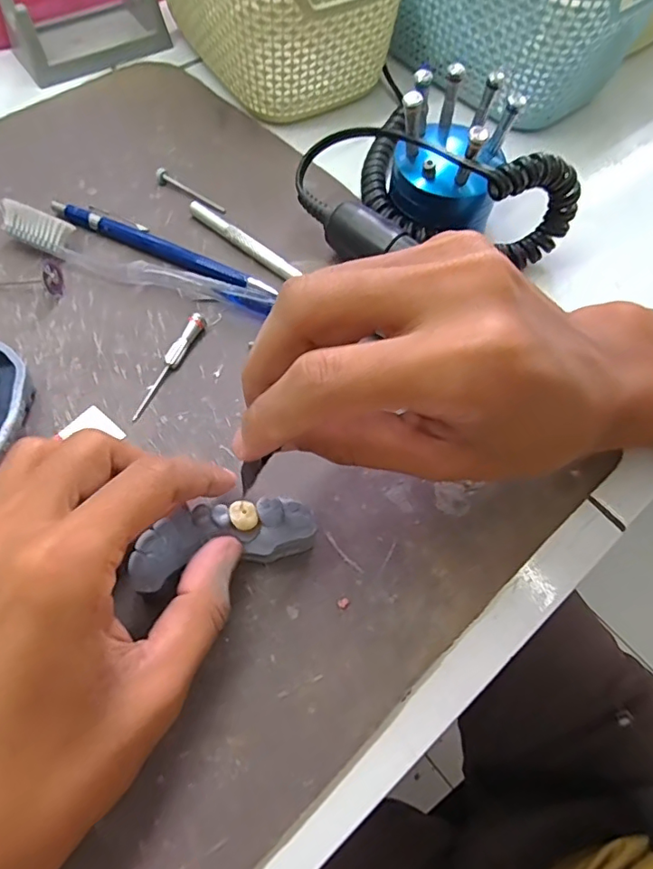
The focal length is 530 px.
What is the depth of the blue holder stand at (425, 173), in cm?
27.9
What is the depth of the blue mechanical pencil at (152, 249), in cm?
28.1
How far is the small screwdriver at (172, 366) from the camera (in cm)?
24.9
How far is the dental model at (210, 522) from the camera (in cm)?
20.4
